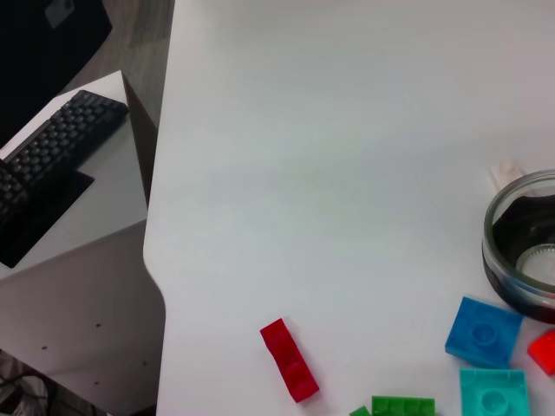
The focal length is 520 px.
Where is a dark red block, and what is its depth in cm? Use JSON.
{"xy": [301, 385], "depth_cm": 29.2}
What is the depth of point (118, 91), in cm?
90.5
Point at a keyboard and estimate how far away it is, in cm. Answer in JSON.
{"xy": [64, 142], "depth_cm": 81.3}
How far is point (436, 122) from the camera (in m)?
0.388
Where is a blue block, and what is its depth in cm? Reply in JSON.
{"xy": [484, 331], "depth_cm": 28.1}
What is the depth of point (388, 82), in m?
0.427
